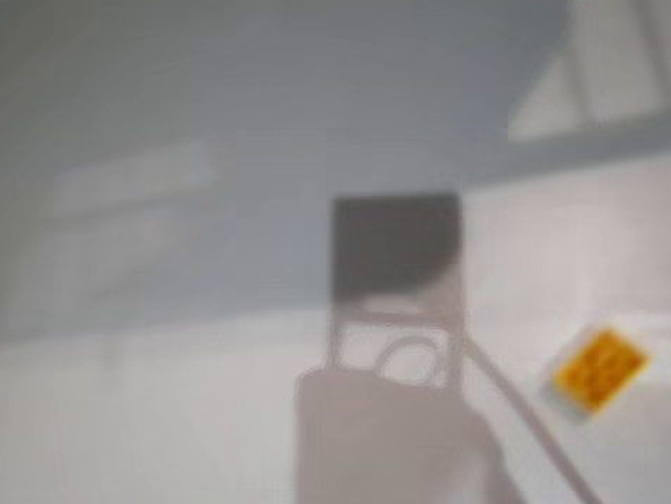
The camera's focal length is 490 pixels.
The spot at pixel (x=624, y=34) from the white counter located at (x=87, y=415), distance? The white counter located at (x=87, y=415) lies at a distance from the spot at pixel (x=624, y=34) of about 0.315 m.
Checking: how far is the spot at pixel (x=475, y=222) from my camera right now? From the look of it, the spot at pixel (x=475, y=222) is 0.216 m from the camera.
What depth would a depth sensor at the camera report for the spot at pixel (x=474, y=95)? The z-distance from the camera to the spot at pixel (x=474, y=95) is 0.229 m.
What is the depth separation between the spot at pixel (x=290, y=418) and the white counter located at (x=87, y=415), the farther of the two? The distance from the camera to the white counter located at (x=87, y=415) exceeds that to the spot at pixel (x=290, y=418) by 0.039 m.
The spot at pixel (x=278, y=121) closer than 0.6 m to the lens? yes
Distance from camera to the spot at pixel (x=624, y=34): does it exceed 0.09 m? yes
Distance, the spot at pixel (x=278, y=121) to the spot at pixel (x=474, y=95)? The real-world distance between the spot at pixel (x=278, y=121) and the spot at pixel (x=474, y=95) is approximately 0.096 m.
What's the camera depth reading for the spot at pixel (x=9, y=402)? From the look of it, the spot at pixel (x=9, y=402) is 0.287 m from the camera.
